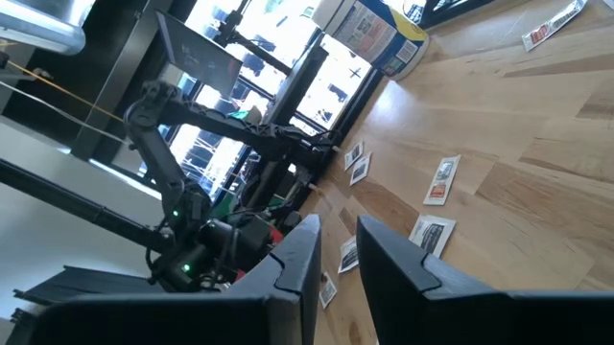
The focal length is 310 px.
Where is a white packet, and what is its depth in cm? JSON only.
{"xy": [437, 192], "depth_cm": 34.3}
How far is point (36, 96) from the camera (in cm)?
232.4
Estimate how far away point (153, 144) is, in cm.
53.2
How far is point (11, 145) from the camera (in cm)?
224.2
